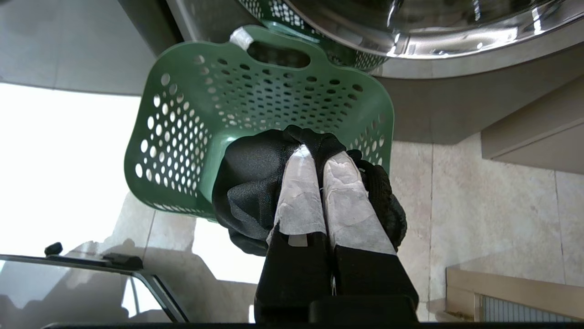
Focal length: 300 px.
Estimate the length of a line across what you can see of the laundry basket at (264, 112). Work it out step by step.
Real span ≈ 39.0 cm
Endpoints: (126, 149), (378, 82)
Apparent span = √((378 − 126)² + (149 − 82)²) = 261 px
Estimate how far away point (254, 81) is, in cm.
53.3
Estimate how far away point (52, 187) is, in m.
0.699
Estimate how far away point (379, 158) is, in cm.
48.0
